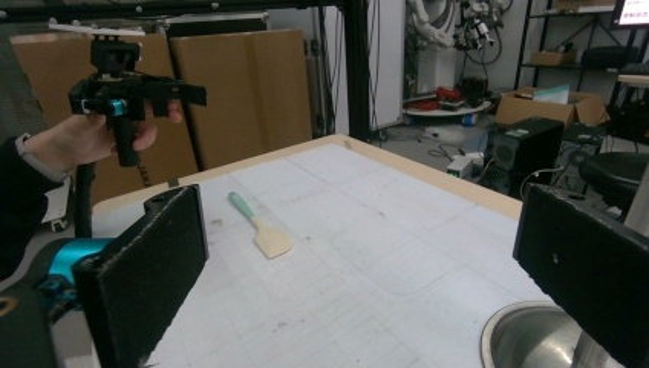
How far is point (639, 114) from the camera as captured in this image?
96.91 inches

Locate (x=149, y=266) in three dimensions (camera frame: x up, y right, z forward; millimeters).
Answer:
(-16, -34, 64)

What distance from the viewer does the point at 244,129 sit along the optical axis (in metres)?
2.16

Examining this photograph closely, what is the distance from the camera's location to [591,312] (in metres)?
0.07

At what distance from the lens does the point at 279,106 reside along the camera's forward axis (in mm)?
2237

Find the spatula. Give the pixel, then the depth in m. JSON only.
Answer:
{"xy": [260, 226], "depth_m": 0.497}

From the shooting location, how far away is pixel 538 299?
32.9 cm

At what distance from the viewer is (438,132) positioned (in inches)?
117.51

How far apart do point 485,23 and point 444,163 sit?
1737 mm

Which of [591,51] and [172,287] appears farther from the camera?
[591,51]

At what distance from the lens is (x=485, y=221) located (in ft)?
1.51

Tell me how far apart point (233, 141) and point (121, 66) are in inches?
71.31

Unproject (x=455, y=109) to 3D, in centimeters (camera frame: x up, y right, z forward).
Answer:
(71.1, 126.6, 320.0)

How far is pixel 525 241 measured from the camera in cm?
8.7

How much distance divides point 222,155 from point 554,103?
2406 mm

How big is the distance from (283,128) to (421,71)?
1.93 m

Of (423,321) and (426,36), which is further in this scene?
(426,36)
